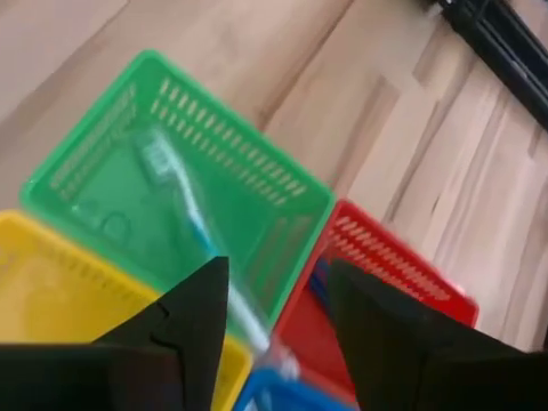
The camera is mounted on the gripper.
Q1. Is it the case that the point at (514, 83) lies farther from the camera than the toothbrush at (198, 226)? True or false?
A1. True.

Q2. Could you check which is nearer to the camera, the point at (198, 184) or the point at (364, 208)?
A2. The point at (198, 184).

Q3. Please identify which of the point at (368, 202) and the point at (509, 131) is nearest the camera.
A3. The point at (368, 202).

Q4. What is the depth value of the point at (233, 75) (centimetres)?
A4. Approx. 29.7 centimeters.

